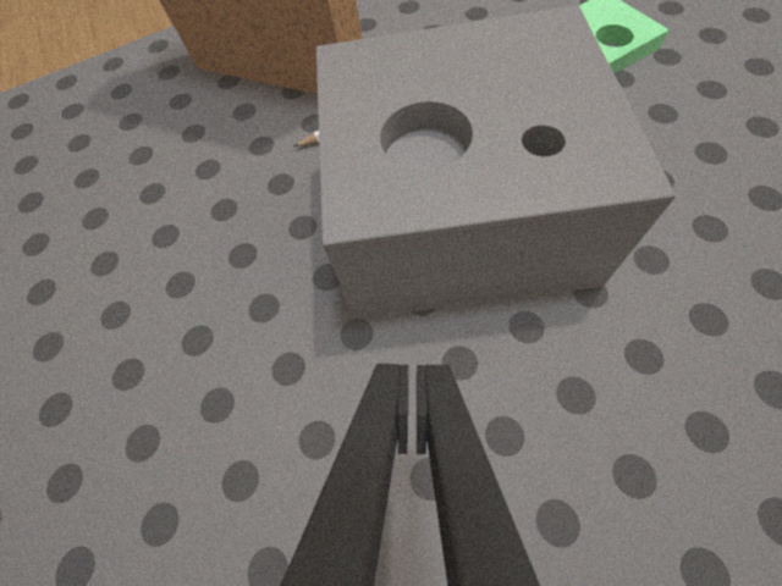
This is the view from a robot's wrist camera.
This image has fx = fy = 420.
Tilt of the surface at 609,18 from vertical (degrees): 88
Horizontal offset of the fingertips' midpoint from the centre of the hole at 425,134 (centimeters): 11
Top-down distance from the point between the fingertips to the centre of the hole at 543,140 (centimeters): 12
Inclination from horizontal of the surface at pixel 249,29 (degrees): 90
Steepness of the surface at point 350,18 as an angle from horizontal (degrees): 90
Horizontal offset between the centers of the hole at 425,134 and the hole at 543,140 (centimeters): 5
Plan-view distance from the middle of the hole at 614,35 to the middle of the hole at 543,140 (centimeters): 17
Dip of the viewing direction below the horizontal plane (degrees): 64
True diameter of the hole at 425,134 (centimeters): 4
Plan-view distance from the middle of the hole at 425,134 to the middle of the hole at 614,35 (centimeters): 19
